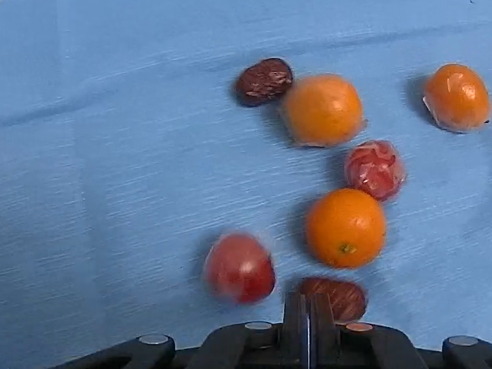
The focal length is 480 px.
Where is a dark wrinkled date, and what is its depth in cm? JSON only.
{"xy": [266, 80], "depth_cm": 24.8}
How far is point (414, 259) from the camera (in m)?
0.24
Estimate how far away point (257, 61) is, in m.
0.27
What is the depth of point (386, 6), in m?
0.30
